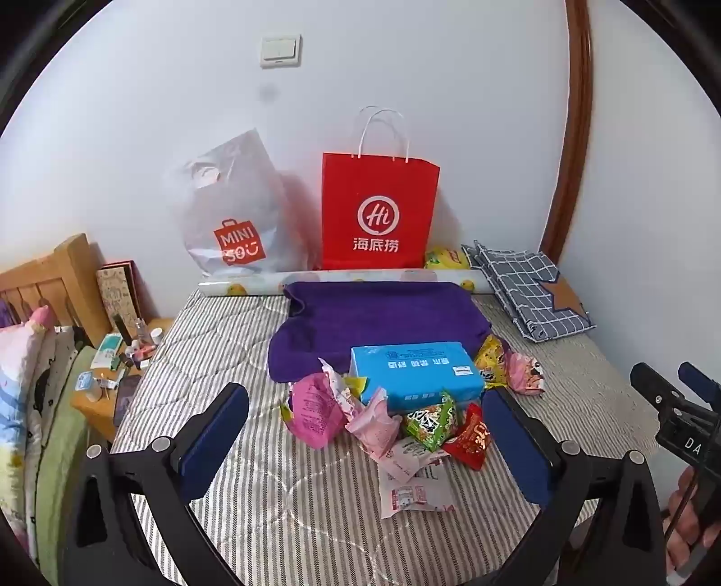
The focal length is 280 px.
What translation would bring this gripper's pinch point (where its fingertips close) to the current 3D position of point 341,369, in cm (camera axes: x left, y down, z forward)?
(3.4, 5.2, 24.4)

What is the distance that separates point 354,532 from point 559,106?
3.352 feet

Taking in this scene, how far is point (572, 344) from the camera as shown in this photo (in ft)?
1.564

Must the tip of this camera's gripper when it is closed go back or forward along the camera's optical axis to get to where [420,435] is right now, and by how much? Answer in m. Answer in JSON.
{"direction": "forward", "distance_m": 0.137}

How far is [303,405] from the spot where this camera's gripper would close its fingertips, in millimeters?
170

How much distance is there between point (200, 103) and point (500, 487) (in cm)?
86.9

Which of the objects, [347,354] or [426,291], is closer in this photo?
[347,354]

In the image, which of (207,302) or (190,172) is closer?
(190,172)

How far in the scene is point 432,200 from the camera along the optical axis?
0.530 m

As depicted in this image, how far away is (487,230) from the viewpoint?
714mm

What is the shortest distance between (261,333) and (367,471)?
0.289m

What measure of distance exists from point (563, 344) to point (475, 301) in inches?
8.89

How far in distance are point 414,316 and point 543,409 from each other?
28.4 centimetres

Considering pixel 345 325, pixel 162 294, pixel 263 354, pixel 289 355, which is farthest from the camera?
pixel 162 294

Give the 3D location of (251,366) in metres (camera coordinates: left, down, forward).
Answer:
(0.170, 0.088, 0.381)

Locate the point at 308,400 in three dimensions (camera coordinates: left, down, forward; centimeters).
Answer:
(5.9, 9.7, 27.1)

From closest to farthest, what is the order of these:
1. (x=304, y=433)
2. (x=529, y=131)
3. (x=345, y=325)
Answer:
(x=304, y=433)
(x=345, y=325)
(x=529, y=131)

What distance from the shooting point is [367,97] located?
481 millimetres

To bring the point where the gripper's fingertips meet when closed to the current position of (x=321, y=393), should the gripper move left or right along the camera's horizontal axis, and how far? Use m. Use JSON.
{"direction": "left", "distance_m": 0.046}

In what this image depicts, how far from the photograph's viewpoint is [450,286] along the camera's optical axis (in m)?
0.568

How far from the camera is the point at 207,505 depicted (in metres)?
0.198

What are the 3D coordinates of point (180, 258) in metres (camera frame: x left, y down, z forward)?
(0.506, -0.132, 0.627)

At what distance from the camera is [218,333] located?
43.4 centimetres

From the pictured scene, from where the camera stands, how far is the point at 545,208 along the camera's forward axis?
688 mm

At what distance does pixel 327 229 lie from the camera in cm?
55.1

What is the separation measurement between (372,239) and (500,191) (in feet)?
1.316

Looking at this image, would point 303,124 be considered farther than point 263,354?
Yes
